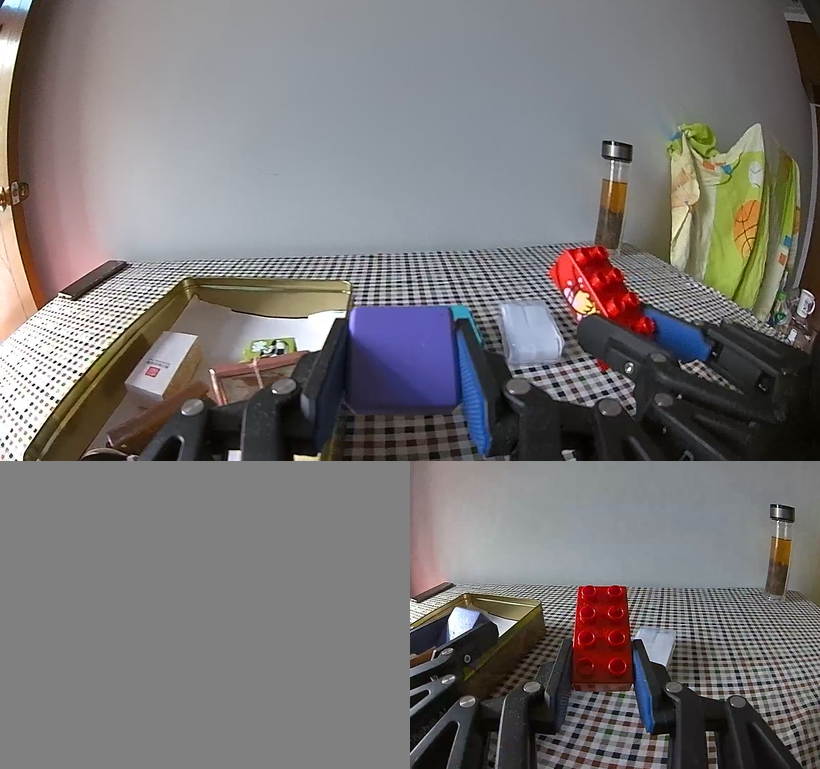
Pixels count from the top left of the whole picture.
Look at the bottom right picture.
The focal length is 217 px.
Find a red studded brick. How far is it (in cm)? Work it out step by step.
Position in the image: (602, 636)
Endpoints: (573, 638), (630, 638)
Size in pixels = 630 - 573 = 57 px
Physical size ≈ 3.0 cm
Depth = focal length * physical size / size in pixels = 217 * 3.0 / 57 = 11.4 cm
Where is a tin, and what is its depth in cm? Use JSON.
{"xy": [513, 629], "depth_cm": 25.3}
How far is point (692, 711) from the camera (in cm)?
6.1
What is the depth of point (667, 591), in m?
0.470
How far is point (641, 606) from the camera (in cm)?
40.6
